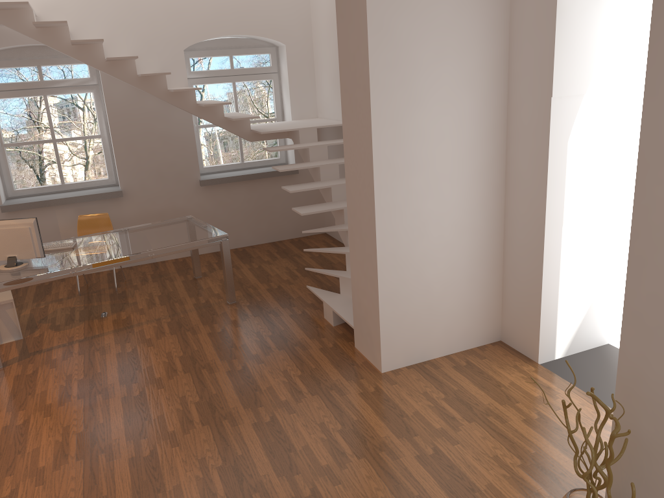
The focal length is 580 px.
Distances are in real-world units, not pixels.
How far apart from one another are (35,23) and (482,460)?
536 cm

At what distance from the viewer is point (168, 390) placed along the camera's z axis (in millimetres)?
4402

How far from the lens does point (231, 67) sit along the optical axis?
7.58m

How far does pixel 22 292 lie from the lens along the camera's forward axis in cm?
671

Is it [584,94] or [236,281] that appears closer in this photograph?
[584,94]

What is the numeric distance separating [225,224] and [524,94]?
4676mm

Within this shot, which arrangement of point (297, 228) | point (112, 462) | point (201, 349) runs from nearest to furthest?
1. point (112, 462)
2. point (201, 349)
3. point (297, 228)

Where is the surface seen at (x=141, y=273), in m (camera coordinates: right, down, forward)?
(-2.35, 0.30, 7.11)

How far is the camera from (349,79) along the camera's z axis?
4082 millimetres

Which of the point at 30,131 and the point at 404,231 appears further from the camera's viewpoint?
the point at 30,131

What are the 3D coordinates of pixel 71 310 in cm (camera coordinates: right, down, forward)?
(-276, 65, 609)

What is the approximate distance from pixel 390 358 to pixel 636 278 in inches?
100

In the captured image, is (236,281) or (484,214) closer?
(484,214)

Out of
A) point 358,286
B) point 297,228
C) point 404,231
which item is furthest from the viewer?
point 297,228

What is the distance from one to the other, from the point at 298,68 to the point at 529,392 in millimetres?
5221

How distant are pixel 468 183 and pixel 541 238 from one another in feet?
2.16

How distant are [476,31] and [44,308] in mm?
5115

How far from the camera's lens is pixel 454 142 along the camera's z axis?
416 cm

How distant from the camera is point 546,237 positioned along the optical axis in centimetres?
414

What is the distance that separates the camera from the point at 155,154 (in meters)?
7.16

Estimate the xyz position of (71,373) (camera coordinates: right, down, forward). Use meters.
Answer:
(-2.15, 1.03, 4.75)

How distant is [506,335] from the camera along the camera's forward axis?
4.75 m

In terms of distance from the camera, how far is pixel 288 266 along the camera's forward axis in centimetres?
702
